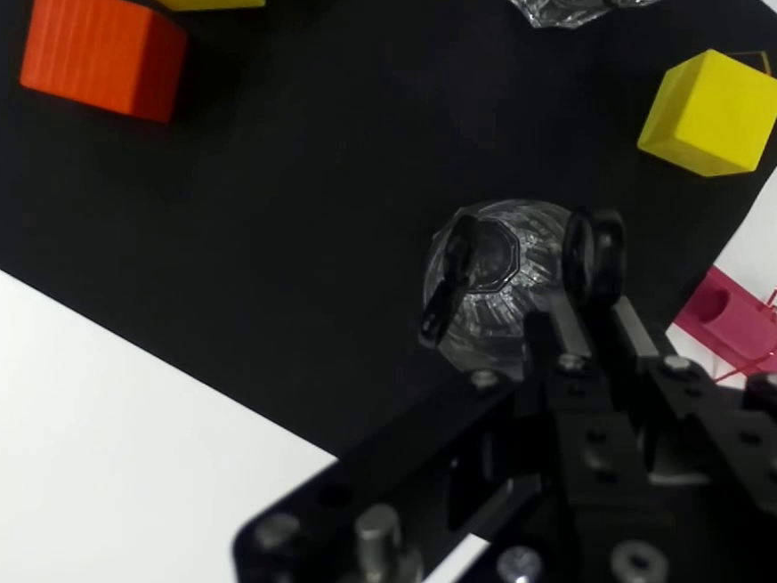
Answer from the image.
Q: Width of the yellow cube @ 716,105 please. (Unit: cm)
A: About 6.5 cm
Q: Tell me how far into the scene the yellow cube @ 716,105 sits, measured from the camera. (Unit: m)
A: About 0.316 m
